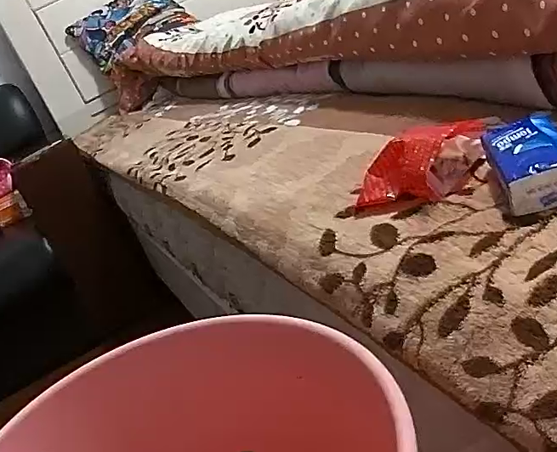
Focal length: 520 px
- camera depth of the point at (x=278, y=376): 26.8 cm
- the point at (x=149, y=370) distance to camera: 28.6 cm
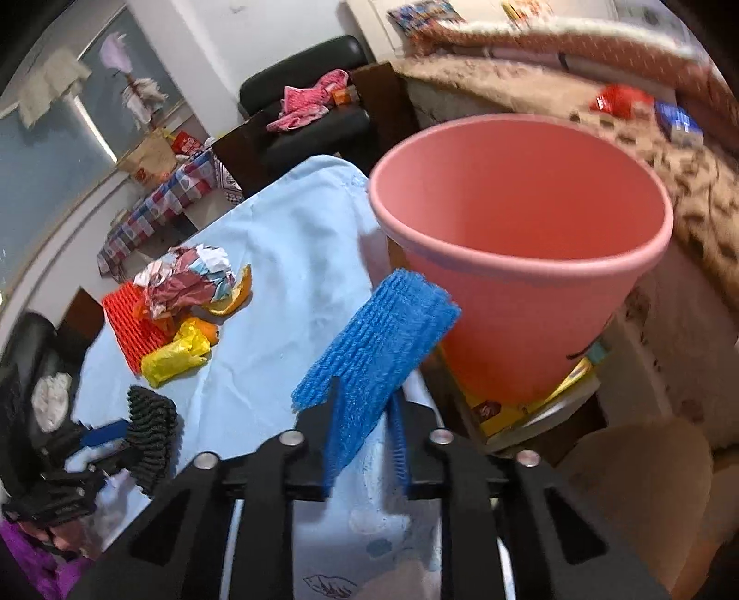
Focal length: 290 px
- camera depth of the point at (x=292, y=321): 18.6 cm
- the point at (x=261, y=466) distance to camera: 6.3 cm
